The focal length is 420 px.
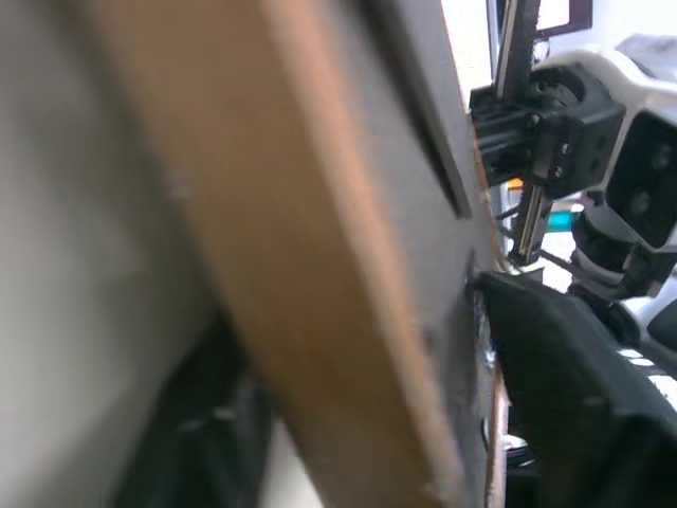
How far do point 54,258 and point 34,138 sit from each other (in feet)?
0.06

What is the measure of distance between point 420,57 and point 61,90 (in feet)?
0.24

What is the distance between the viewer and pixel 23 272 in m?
0.05

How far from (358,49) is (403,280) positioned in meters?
0.04

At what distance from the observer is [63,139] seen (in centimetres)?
6.2

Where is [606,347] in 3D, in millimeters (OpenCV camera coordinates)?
(40, 14, 61)

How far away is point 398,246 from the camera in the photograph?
0.07 meters

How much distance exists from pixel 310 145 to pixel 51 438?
0.181 feet

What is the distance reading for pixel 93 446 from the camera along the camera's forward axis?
0.06 m

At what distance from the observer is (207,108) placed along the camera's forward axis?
0.05 m

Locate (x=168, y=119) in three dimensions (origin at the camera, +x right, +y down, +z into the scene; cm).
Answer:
(-2.2, -1.8, 5.5)

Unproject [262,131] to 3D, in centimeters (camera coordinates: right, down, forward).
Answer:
(-1.0, -1.6, 5.3)

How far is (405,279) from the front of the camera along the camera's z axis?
0.06 meters

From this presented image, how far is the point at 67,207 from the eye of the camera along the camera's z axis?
0.203 ft

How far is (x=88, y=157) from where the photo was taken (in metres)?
0.07

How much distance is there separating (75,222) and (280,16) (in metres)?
0.04

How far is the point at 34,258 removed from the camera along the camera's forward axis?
5.6 cm
